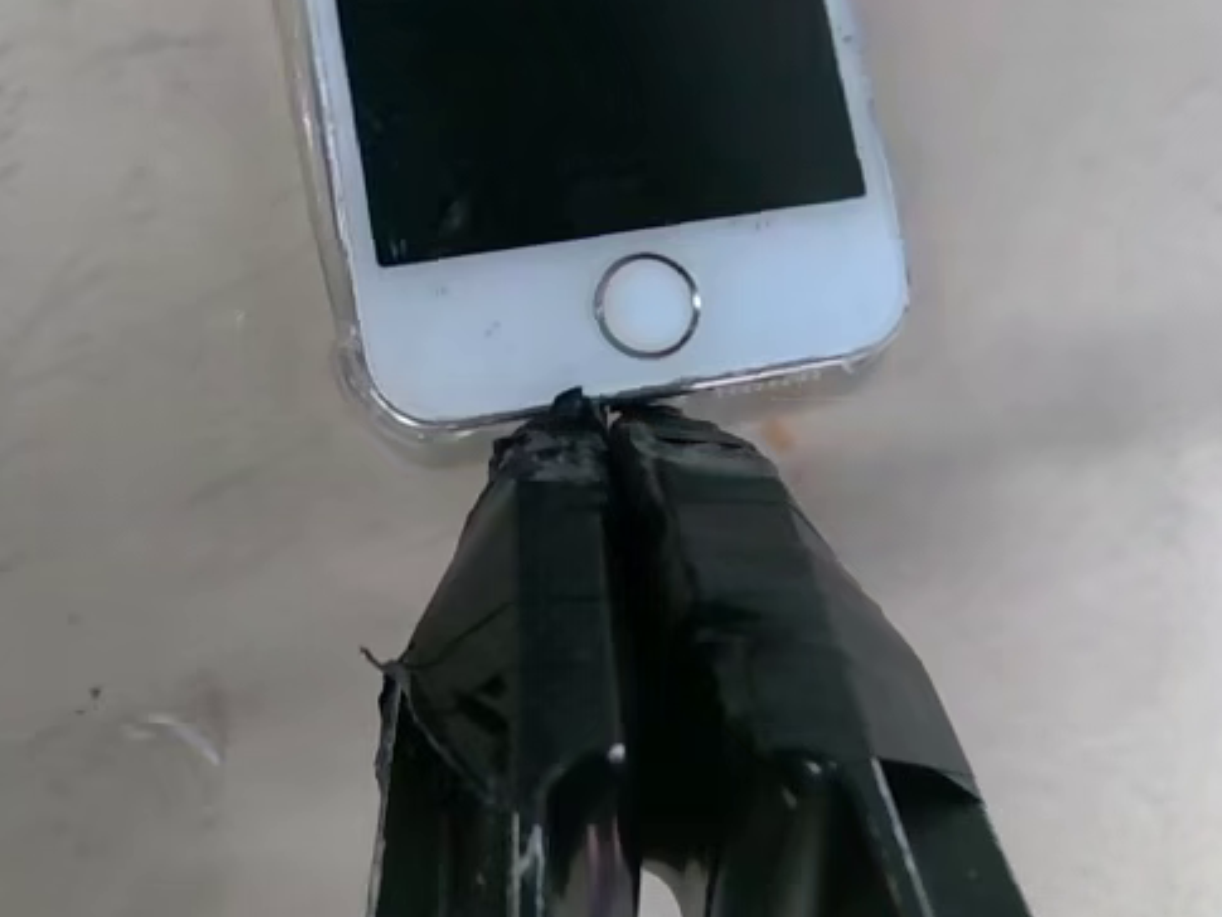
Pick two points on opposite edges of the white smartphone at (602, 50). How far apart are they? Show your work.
True span ≈ 6.3 cm
Opposite edges: (299, 104), (850, 7)
Span in pixels = √((850 - 299)² + (104 - 7)²) = 559 px
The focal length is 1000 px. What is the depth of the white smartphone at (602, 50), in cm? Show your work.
Distance from the camera = focal length · true span / span in pixels = 1000 · 6.3 / 559 = 11.3 cm
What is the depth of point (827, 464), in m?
0.116
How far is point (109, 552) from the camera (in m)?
0.103
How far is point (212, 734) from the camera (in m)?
0.103
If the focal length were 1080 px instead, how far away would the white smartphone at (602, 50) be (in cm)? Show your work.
Distance from the camera = focal length · true span / span in pixels = 1080 · 6.3 / 559 = 12.2 cm
